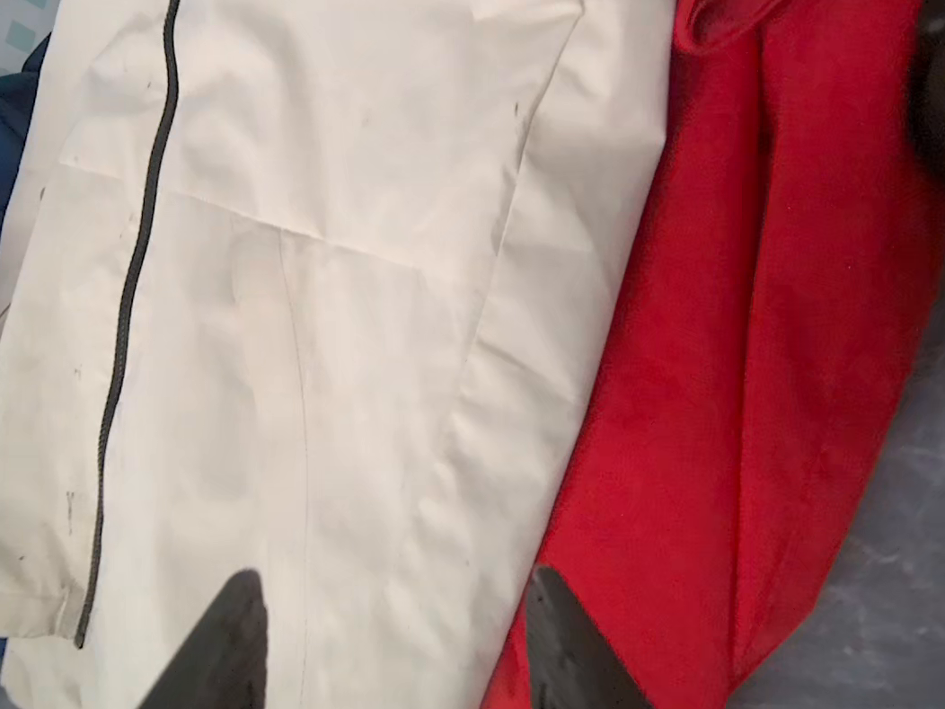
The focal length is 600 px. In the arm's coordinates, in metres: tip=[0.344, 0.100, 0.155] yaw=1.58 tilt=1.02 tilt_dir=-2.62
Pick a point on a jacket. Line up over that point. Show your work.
Jacket: at (342, 172)
Going straight down, the gripper lands at: (622, 582)
Gap right in the picture ≈ -0.074 m
Gap up in the picture ≈ 0.127 m
Picture right, in the arm's axes = (cos(yaw), sin(yaw)) = (cos(1.58), sin(1.58)) = (-0.009, 1.000)
Picture up, in the arm's axes = (-sin(yaw), cos(yaw)) = (-1.000, -0.009)
Move = gap right × picture right + gap up × picture up = -0.074 × (-0.009, 1.000) + 0.127 × (-1.000, -0.009) = (-0.126, -0.075) m
New position = tip + move = (0.344, 0.100) + (-0.126, -0.075) = (0.218, 0.025) m
Length of the move = √((-0.126)² + (-0.075)²) = 0.147 m
Lined up already (within 0.02 m)? 0.147 ≥ 0.02, so no
